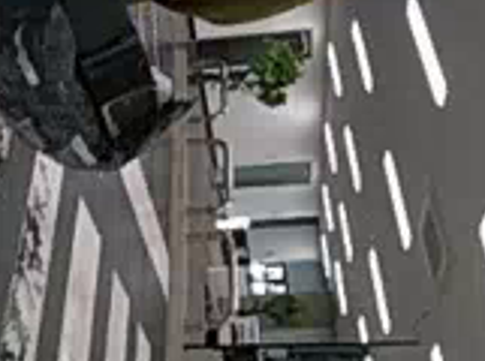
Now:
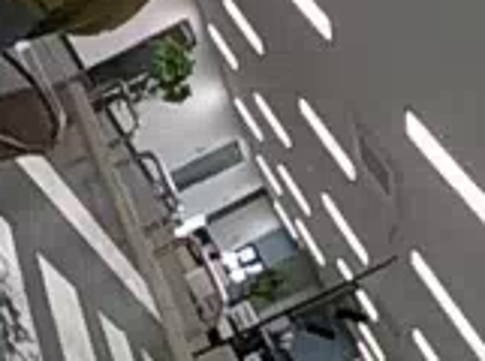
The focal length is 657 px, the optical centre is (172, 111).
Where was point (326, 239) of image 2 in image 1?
[357, 291]
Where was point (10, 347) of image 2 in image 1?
[20, 270]
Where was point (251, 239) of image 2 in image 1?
[285, 259]
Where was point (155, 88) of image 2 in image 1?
[253, 84]
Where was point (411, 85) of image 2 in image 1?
out of view
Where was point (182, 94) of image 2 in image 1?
[276, 99]
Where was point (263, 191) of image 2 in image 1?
[316, 220]
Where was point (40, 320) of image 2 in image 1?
[58, 257]
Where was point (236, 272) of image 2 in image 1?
[258, 284]
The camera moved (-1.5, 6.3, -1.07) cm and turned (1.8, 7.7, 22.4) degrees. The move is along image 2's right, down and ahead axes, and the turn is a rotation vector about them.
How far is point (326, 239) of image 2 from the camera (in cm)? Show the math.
Same point in image 1: (357, 291)
Lens distortion: small
Without the rotation = (357, 291) rotated by (-1.8, -7.7, -22.4) degrees = (324, 241)
Parallax in x = 324 - 326 = -2 px, too small to triangulate
Estimated depth ≈ 754.2 cm
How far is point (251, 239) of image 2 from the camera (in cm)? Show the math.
Same point in image 1: (285, 259)
Lens distortion: small
Without the rotation = (285, 259) rotated by (-1.8, -7.7, -22.4) degrees = (249, 240)
Parallax in x = 249 - 251 = -2 px, too small to triangulate
Estimated depth ≈ 762.9 cm
